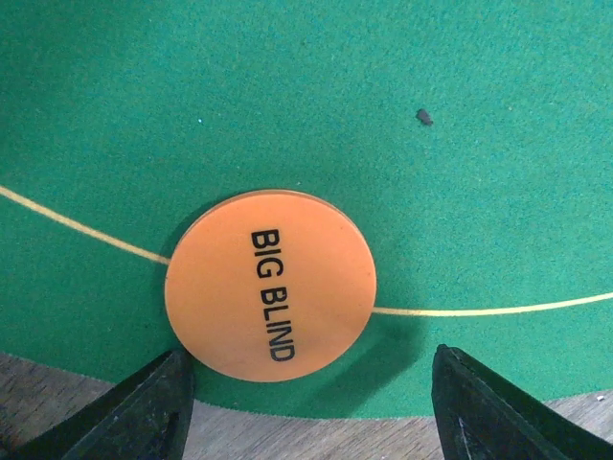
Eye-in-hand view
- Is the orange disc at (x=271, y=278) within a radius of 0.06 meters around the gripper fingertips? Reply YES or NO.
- YES
